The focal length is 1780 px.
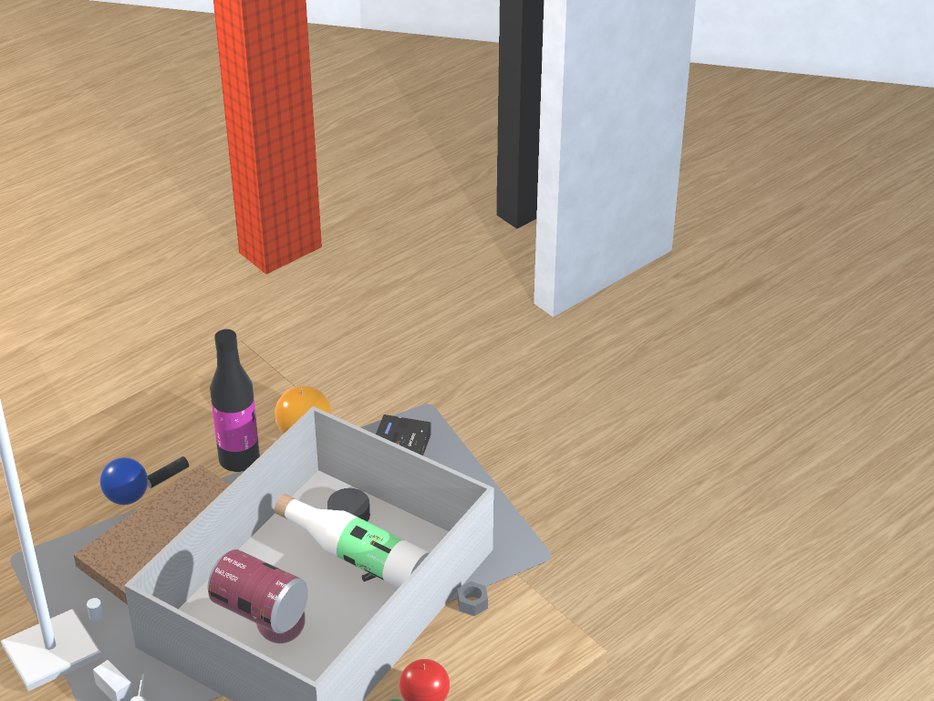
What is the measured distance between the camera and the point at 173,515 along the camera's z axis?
246.6 cm

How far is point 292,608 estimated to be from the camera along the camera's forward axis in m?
2.237

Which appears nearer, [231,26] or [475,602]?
[475,602]

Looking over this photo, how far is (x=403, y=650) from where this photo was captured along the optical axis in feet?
7.570

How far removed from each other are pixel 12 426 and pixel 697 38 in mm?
2036

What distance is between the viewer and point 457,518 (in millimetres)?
2446

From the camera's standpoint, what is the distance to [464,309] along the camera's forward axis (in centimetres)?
381.7

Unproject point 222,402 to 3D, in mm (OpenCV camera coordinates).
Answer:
(-342, 72, 2482)

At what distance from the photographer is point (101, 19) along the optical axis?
4749 millimetres

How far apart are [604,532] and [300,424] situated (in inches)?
39.53

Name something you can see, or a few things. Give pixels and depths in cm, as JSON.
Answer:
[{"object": "cap", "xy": [95, 610], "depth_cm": 233.8}, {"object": "battery", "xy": [167, 472], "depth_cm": 254.6}]

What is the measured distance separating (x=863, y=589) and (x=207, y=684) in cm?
141.2

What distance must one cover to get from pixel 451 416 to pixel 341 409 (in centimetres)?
22.3

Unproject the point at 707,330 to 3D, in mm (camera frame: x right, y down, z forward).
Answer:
(510, -42, 3765)

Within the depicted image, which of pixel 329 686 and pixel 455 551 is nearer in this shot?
pixel 329 686

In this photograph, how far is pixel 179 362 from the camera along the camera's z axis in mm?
3683

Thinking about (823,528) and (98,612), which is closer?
(98,612)

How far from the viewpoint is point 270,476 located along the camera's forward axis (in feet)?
8.043
